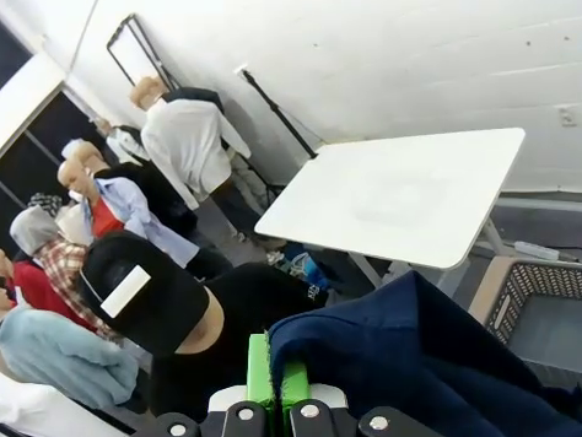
How far off is pixel column 252, row 108 from whoever took this picture (meters)?

3.4 m

the camera and pixel column 337, row 91 more than 1.7 m apart? Reply YES or NO.

YES

In terms of distance to the camera, which is greater: pixel column 523, row 222 or pixel column 564, row 141?

pixel column 523, row 222

I'd like to know the distance between pixel column 252, row 108 and pixel column 564, row 141. Give it in meters.

2.3 m

Say the depth of pixel column 221, row 96. Give it in meters.

3.6 m

What is the depth value of pixel column 213, row 12 (meters)?

2.7 m

